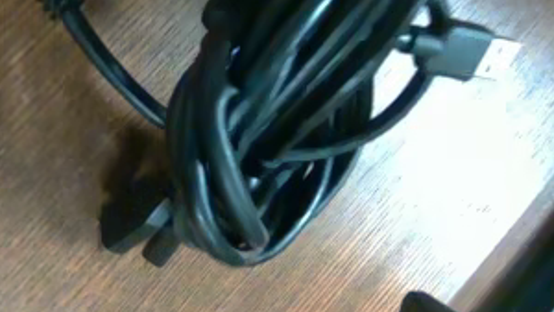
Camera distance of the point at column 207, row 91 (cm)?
Looks like 12 centimeters.
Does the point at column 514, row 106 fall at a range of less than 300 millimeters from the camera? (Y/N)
Y
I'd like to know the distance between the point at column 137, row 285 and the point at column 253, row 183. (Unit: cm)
Somewhere around 6 centimeters.
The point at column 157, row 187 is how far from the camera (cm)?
Estimated at 16 centimeters.
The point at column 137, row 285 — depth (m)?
It's about 0.19 meters away.
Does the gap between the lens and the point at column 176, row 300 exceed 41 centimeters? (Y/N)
N
